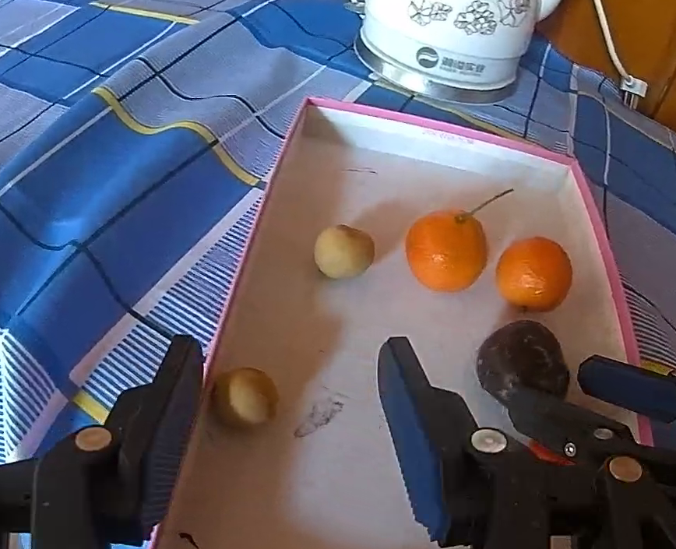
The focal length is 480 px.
**Question:** How much depth separates the pink-rimmed white tray seen at x=267, y=219 from the white kettle seen at x=455, y=9? Tell me briefly.
**Answer:** 3.2 inches.

**Question:** distance between the pink-rimmed white tray seen at x=267, y=219 and the dark brown fruit seen at x=522, y=366? Tell me briefly.
**Answer:** ~5.3 inches

**Question:** nearer the camera? the dark brown fruit seen at x=522, y=366 or the spot at x=658, y=154
Answer in a sentence.
**Answer:** I'd say the dark brown fruit seen at x=522, y=366.

**Question:** Say which is nearer to the lens: the spot at x=36, y=116 or the spot at x=392, y=370. Answer in a sentence.
**Answer:** Pretty sure it's the spot at x=392, y=370.

**Question:** Between the spot at x=26, y=193 and the spot at x=269, y=368, how far is it? Tell me briefly.
**Answer:** Close to 6.6 inches.

**Question:** Need depth of the spot at x=26, y=193 from the camera. Answer in a sentence.
**Answer:** It's 8.7 inches away.

**Question:** Please verify whether the lens is less than 3 inches from the spot at x=269, y=368.
**Answer:** no

